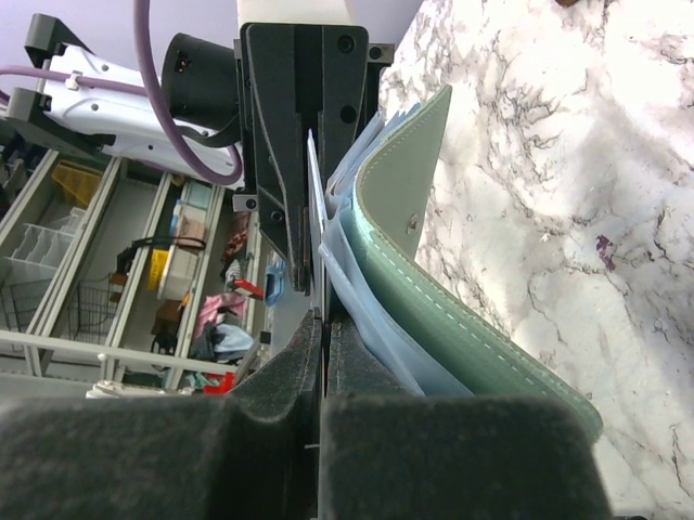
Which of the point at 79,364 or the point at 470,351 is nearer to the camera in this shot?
the point at 470,351

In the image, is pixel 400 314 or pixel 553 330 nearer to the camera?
pixel 400 314

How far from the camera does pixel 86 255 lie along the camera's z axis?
2.265 meters

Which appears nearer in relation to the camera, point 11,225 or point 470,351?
point 470,351

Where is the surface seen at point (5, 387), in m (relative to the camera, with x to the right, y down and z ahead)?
(-1.710, 0.617, 2.084)

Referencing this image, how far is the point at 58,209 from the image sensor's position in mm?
2416

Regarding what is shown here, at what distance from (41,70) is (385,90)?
466 millimetres

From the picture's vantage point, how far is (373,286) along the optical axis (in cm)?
11.3

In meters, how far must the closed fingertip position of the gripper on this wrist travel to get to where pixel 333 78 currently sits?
0.110

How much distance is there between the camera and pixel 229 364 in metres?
2.146

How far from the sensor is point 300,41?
0.626ft

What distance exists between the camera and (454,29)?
50.4 centimetres

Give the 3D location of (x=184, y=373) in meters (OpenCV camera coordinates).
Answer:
(-0.853, 0.568, 2.180)

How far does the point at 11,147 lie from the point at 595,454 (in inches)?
128.48

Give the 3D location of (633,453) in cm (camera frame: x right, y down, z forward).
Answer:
(14.5, 9.7, 21.4)

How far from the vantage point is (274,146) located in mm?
184

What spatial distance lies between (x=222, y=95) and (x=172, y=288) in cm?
228.5

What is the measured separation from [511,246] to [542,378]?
10.25 inches

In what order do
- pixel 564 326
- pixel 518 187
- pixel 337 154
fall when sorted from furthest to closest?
1. pixel 518 187
2. pixel 564 326
3. pixel 337 154

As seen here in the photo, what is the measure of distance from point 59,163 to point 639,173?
2955 mm

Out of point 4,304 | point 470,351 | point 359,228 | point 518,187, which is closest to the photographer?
point 470,351

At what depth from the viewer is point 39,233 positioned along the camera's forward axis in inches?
86.82

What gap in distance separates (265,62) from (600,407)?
251 millimetres

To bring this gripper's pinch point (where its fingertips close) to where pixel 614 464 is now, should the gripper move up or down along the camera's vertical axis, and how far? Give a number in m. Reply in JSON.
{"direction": "down", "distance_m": 0.087}

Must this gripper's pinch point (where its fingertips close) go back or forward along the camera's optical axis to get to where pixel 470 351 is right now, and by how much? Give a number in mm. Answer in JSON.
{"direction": "back", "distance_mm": 54}

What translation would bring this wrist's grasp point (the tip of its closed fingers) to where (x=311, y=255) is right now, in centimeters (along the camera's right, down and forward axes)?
(-1.0, -2.3, 2.2)

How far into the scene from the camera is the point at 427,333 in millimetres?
102
